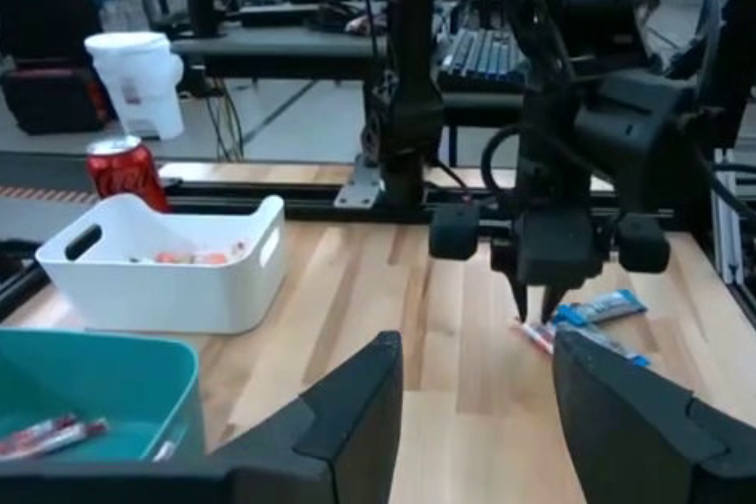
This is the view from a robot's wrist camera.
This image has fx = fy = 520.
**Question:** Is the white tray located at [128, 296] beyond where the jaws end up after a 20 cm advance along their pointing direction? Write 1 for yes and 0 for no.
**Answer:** 1

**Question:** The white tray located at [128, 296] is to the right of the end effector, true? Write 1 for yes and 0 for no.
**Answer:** 0

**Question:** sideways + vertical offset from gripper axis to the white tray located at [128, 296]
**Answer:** left 28.1 cm / down 12.9 cm

